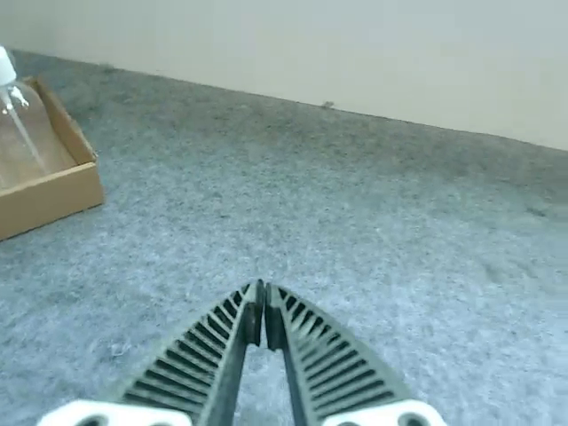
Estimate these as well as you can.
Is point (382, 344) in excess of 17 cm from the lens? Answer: yes
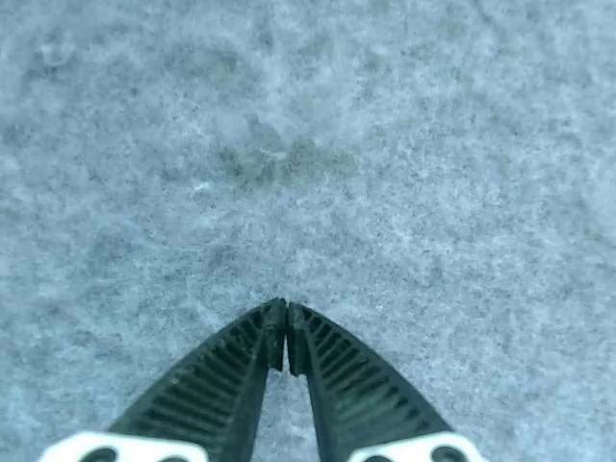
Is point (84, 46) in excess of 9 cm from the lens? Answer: yes
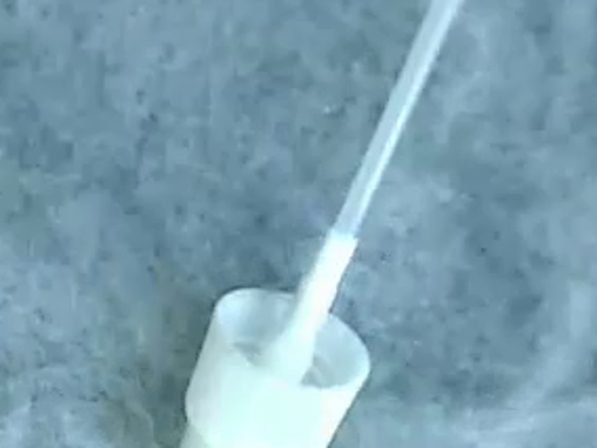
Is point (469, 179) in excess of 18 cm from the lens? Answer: no
